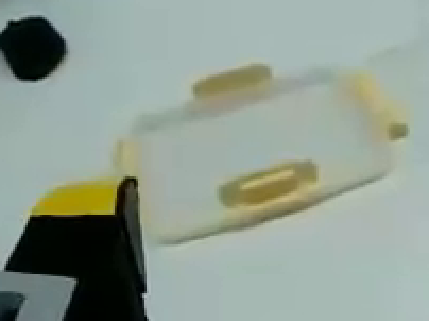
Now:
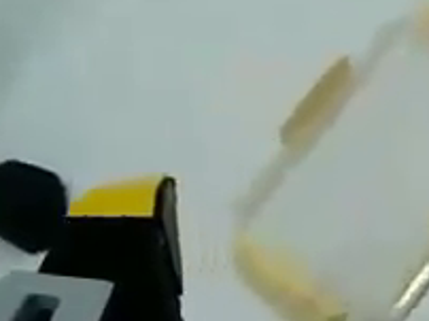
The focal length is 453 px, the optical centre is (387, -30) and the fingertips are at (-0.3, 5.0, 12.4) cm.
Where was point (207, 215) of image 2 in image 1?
[124, 112]
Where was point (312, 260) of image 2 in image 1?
[153, 173]
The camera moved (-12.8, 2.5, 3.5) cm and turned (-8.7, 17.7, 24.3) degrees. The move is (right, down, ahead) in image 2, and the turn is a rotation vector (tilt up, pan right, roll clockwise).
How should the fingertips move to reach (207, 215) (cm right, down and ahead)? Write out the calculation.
Match in image 1: (124, 112)
Lens distortion: too large to triangulate
Depth by eye ≈ 21.6 cm
Right of the camera ≈ -10.3 cm
Down from the camera ≈ 14.0 cm
Offset = (right, down, depth) − fingertips = (-10.3, 14.0, 21.6) − (-0.3, 5.0, 12.4) = (-10.0, 9.0, 9.2) cm
Between the fingers? no
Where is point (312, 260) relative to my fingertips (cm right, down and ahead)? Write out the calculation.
Match in image 1: (153, 173)
Lens distortion: too large to triangulate
Depth by eye ≈ 19.3 cm
Right of the camera ≈ -3.8 cm
Down from the camera ≈ 14.7 cm
Offset = (right, down, depth) − fingertips = (-3.8, 14.7, 19.3) − (-0.3, 5.0, 12.4) = (-3.5, 9.7, 6.9) cm
Between the fingers? no
